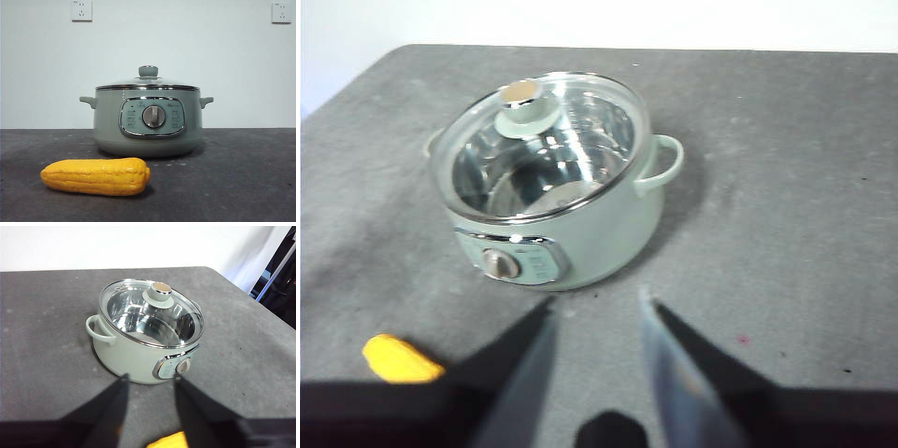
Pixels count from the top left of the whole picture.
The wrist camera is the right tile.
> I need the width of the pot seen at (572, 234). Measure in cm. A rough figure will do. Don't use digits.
twenty-four centimetres
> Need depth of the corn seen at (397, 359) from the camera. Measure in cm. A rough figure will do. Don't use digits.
forty-three centimetres
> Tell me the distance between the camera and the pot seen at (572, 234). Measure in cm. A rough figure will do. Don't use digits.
thirty-nine centimetres
